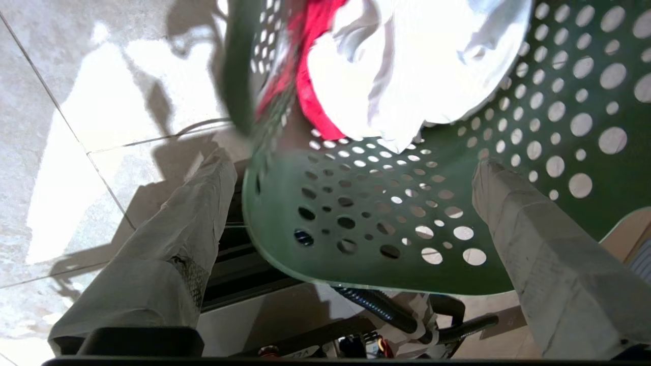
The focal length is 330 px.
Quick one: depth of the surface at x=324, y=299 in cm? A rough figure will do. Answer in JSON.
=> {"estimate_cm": 42}
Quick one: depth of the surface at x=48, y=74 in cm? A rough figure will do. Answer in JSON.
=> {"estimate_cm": 41}
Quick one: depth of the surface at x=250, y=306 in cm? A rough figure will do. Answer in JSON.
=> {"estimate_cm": 39}
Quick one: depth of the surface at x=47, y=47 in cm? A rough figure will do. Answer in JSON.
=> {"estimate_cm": 40}
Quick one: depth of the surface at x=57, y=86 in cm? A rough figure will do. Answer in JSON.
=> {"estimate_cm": 42}
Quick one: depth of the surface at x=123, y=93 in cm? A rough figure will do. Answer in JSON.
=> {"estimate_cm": 45}
